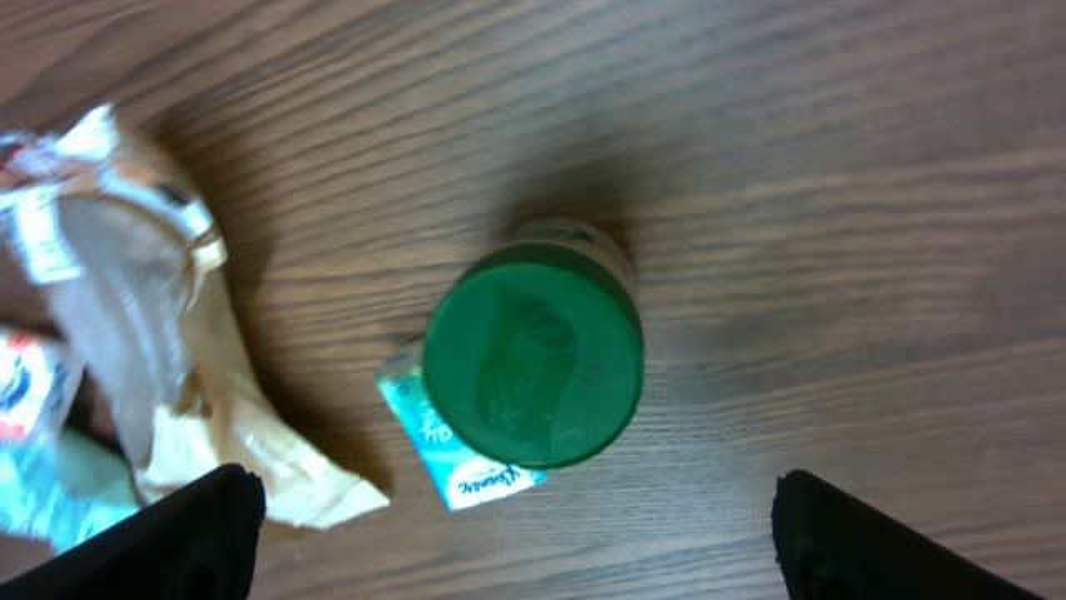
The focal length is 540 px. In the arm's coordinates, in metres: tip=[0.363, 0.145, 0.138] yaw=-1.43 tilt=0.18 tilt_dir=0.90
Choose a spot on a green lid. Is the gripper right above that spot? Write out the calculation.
Green lid: pixel (535, 342)
Where the gripper would land: (557, 357)
Error right in the image ≈ -0.007 m
Error up in the image ≈ 0.004 m
Image right, in the arm's axes = (cos(yaw), sin(yaw)) = (cos(-1.43), sin(-1.43)) = (0.140, -0.990)
Image up, in the arm's axes = (-sin(yaw), cos(yaw)) = (0.990, 0.140)
Move = error right × image right + error up × image up = -0.007 × (0.140, -0.990) + 0.004 × (0.990, 0.140) = (0.003, 0.007) m
New position = tip + move = (0.363, 0.145) + (0.003, 0.007) = (0.366, 0.152) m
Distance to move = √(0.003² + 0.007²) = 0.008 m
Lined up (within 0.02 m)? 0.008 < 0.02, so yes
